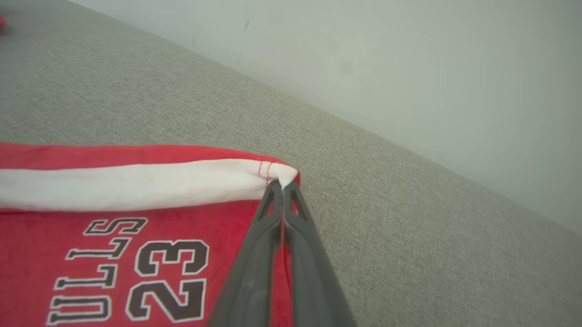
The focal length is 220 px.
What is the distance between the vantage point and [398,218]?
0.455ft

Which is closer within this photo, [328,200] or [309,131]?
[328,200]

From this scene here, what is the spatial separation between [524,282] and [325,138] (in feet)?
0.504

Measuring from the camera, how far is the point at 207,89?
0.666ft

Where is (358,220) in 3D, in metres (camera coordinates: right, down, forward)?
(0.040, 0.024, 0.134)

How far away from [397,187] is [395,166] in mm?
22

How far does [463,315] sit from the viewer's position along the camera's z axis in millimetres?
107

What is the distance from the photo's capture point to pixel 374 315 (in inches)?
4.01

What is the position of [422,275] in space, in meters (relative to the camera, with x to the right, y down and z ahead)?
(0.069, 0.050, 0.117)

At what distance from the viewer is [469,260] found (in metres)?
0.127

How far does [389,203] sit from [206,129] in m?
0.140

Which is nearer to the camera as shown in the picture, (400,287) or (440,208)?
(400,287)

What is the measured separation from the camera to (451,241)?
5.27 inches

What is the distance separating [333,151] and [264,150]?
0.173 ft

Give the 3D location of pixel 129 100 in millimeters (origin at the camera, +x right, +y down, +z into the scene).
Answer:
(-130, -64, 177)

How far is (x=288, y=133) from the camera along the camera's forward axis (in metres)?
0.178

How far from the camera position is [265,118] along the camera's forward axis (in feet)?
0.614

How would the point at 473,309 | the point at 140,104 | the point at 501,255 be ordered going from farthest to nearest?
1. the point at 140,104
2. the point at 501,255
3. the point at 473,309

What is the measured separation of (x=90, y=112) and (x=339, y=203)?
0.192 meters

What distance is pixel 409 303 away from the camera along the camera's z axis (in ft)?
0.351

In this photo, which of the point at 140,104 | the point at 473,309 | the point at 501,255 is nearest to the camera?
the point at 473,309

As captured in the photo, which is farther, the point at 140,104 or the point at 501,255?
the point at 140,104

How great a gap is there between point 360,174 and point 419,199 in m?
0.042
